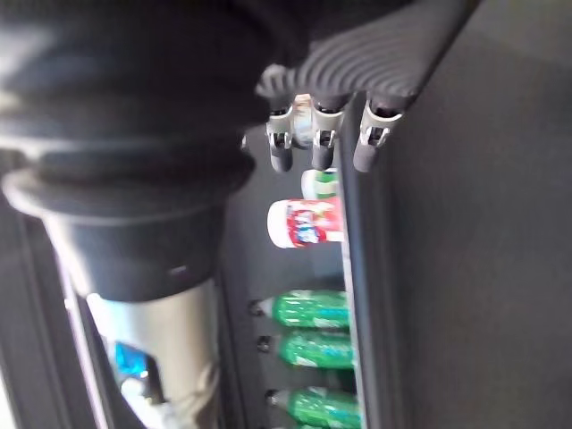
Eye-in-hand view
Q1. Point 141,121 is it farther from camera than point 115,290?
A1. No

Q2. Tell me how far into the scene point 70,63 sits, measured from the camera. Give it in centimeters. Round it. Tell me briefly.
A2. Along the camera's viewing axis, point 70,63 is 4 centimetres out.

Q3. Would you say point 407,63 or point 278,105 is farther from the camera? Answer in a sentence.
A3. In terms of distance to the camera, between point 407,63 and point 278,105 the larger belongs to point 278,105.

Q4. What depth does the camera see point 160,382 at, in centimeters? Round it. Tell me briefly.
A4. The distance from the camera to point 160,382 is 8 centimetres.

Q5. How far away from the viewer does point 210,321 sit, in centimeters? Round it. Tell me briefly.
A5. The z-distance from the camera to point 210,321 is 8 centimetres.

